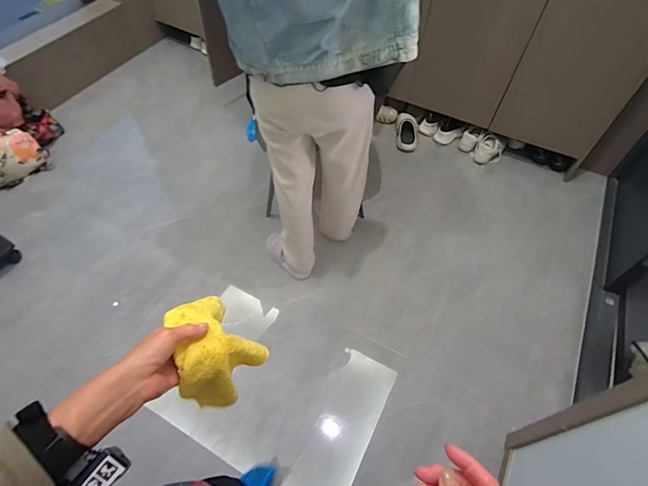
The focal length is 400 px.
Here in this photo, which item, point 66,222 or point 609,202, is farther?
point 609,202

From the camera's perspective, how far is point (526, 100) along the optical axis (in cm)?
198.0

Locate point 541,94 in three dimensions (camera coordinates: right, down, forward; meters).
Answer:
(1.040, -0.711, 1.921)

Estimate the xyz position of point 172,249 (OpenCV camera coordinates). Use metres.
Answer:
(-0.691, 0.031, 1.785)

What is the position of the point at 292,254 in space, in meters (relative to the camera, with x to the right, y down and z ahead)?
(-0.124, 0.045, 1.550)

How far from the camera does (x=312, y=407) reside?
1.49 meters

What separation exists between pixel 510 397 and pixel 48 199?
2.25 metres

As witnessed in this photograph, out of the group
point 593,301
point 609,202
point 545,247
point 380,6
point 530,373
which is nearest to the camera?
point 380,6

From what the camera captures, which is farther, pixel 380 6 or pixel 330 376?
pixel 330 376

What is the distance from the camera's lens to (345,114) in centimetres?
108.7

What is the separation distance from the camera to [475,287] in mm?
1730

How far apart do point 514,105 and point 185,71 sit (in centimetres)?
201.5

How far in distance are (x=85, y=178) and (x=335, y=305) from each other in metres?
1.50

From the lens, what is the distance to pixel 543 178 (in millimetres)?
2161

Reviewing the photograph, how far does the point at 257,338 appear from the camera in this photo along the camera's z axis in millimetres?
1569

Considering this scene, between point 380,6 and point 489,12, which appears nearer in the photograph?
point 380,6

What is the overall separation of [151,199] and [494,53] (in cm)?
180.2

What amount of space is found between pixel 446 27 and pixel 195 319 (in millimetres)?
1947

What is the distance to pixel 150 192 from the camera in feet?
6.56

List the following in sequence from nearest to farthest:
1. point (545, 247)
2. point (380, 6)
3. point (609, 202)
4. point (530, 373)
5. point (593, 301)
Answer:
point (380, 6)
point (530, 373)
point (593, 301)
point (545, 247)
point (609, 202)

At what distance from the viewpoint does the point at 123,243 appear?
1803mm

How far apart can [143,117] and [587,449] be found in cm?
259.7

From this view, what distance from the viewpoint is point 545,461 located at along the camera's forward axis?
3.463 ft
